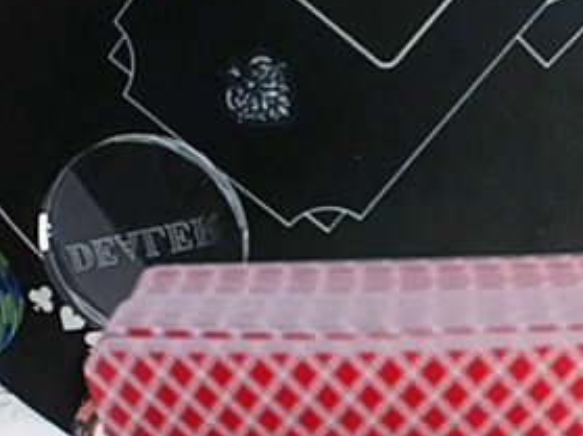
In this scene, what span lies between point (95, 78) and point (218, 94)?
0.036 metres

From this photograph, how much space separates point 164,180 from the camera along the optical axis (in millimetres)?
188

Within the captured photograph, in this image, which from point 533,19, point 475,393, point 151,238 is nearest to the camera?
point 475,393

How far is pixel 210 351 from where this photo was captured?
0.209ft

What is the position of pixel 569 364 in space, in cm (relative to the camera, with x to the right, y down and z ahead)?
(2.5, 1.3, 5.9)

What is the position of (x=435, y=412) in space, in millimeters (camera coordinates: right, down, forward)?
(13, 18, 63)

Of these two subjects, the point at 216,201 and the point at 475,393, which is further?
the point at 216,201

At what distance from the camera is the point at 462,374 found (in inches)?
2.39

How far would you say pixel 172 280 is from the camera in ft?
0.252

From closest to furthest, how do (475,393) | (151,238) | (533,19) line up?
(475,393) → (533,19) → (151,238)

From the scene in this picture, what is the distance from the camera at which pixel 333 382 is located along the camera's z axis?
6.3 cm

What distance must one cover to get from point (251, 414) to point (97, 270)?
0.464 feet

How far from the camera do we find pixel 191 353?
0.064 meters

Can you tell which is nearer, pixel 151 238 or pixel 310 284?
pixel 310 284

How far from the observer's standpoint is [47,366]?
21.9 centimetres

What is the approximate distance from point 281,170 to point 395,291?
0.124 metres

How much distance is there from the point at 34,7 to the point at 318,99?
8.4 centimetres

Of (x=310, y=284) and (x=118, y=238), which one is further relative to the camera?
(x=118, y=238)

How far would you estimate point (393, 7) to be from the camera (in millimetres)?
175

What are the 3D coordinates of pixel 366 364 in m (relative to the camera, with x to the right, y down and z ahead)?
(0.007, 0.013, 0.062)

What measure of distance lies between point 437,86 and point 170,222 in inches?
3.17

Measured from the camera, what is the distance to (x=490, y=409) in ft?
0.202

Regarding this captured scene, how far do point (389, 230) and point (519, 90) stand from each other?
5.2 centimetres
